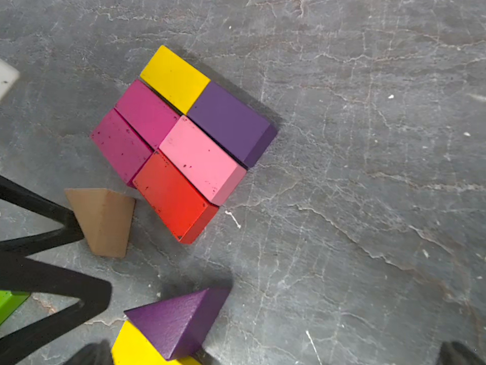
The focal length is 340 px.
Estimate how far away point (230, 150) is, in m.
0.221
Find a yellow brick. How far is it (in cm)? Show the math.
Pixel: (174, 78)
Edges: (161, 96), (186, 62)
Size in pixels = √((186 − 161)² + (96 − 62)²) = 42 px
True size ≈ 3.0 cm
Depth = focal length × true size / size in pixels = 340 × 3.0 / 42 = 24.3 cm
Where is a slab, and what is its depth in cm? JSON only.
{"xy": [231, 123], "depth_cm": 22.7}
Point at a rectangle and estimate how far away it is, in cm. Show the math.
Pixel: (215, 173)
Edges: (186, 177), (216, 144)
Size in pixels = √((216 − 186)² + (177 − 144)²) = 45 px
True size ≈ 2.9 cm
Depth = focal length × true size / size in pixels = 340 × 2.9 / 45 = 21.9 cm
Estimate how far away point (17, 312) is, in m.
0.263
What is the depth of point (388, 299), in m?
0.180
